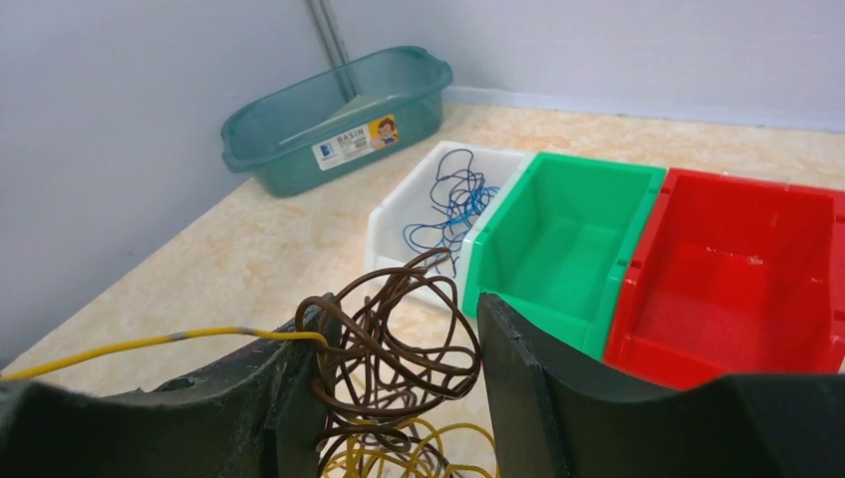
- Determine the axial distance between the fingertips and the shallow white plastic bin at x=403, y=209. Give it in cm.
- 24.4 cm
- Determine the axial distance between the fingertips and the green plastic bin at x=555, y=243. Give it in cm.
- 20.8 cm
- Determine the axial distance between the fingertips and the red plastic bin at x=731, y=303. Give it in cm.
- 10.9 cm
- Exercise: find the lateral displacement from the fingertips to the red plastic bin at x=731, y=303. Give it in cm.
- right 26.2 cm
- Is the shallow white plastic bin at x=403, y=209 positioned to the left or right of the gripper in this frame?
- left
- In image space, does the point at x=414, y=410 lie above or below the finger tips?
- below
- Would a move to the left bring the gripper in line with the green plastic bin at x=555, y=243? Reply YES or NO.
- NO
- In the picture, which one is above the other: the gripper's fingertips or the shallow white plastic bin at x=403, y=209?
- the shallow white plastic bin at x=403, y=209
